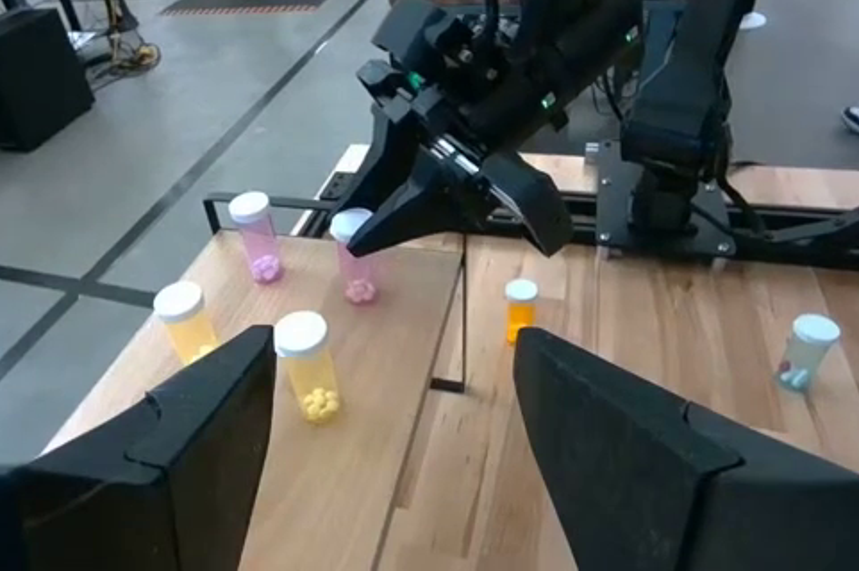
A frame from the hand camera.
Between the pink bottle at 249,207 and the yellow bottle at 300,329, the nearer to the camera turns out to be the yellow bottle.
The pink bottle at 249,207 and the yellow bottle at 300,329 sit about 0.12 metres from each other.
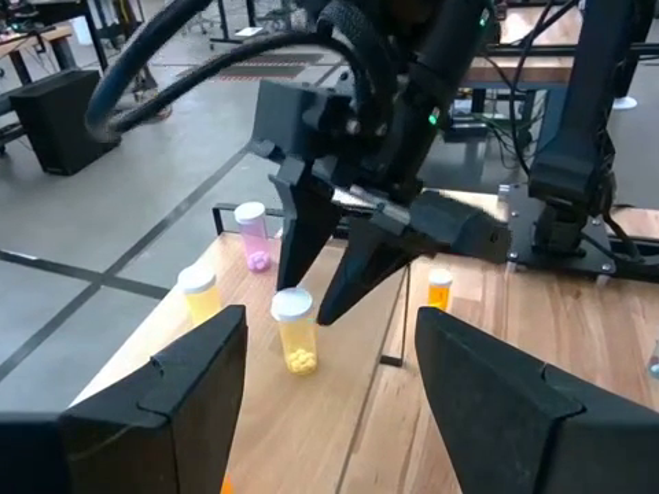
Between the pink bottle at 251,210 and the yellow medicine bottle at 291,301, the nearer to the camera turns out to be the yellow medicine bottle.
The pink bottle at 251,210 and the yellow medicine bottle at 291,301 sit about 0.13 metres from each other.
